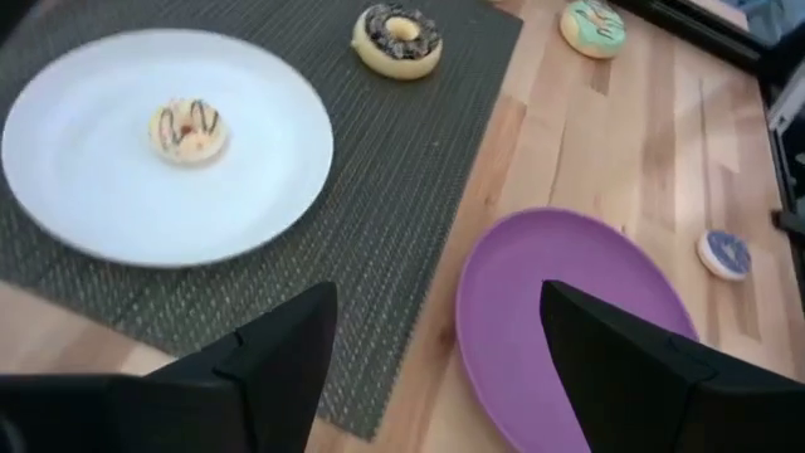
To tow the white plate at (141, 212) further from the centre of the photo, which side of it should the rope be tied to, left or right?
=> left
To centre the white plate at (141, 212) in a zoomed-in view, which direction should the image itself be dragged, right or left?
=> right
